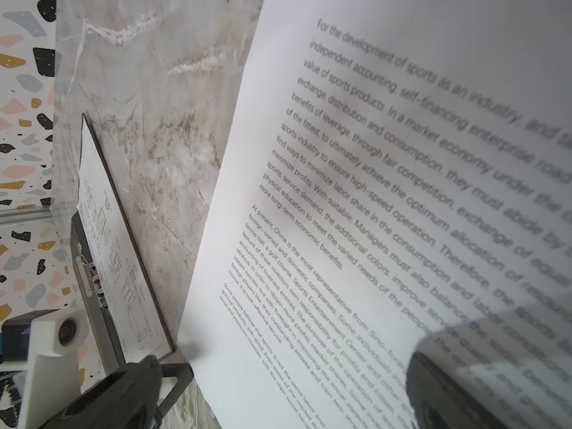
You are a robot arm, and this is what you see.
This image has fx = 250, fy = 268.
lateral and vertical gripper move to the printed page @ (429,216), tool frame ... Right: 4.9 centimeters, up: 5.2 centimeters
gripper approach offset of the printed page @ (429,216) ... 1.3 centimeters
